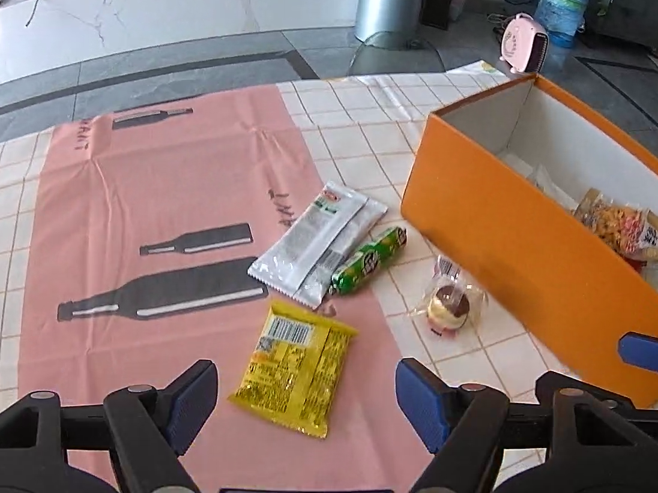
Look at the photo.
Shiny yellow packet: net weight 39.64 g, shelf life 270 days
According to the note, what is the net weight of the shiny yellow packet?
The shiny yellow packet has a net weight of 39.64 g.
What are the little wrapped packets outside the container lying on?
They are lying on a pink and white checked tablecloth.
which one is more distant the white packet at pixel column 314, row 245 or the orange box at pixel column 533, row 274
The white packet
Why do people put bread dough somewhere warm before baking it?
Warmth helps the yeast work faster so the dough rises.
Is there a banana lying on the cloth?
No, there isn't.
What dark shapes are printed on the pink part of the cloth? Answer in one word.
Bottles
